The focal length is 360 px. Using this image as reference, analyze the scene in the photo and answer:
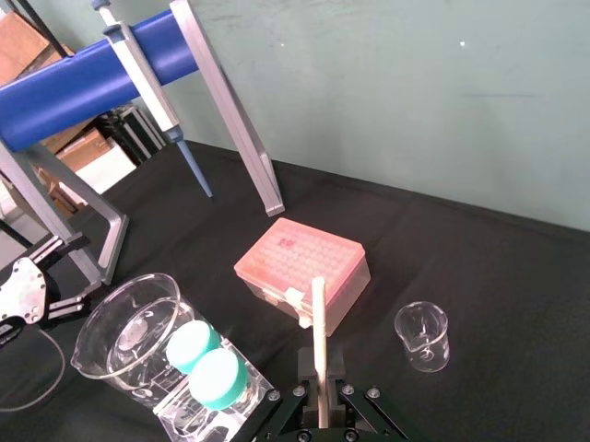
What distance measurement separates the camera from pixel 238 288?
0.442 metres

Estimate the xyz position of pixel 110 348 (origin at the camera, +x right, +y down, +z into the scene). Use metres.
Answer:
(-0.162, 0.105, 0.309)

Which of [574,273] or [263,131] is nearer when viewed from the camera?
[574,273]

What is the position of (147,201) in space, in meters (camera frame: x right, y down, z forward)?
(-0.286, -0.049, 0.688)

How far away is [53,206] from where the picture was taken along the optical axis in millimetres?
479

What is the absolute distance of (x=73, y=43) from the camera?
161.6cm

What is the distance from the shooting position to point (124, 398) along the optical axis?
0.380 meters

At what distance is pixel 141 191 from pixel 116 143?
115.1cm

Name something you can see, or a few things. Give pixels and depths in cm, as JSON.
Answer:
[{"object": "thin cream-white rod thermometer", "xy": [318, 323], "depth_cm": 15.6}]

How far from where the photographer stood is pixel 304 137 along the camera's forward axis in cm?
100.1

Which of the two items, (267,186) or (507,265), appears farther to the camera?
(267,186)

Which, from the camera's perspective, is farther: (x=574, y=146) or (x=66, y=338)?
(x=574, y=146)

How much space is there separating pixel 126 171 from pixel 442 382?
1720mm

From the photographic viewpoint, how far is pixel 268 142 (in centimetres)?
113.8

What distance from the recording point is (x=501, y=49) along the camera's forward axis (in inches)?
21.01

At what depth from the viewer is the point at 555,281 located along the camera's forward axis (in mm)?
314

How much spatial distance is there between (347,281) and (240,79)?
0.831m

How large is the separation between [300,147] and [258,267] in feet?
2.376
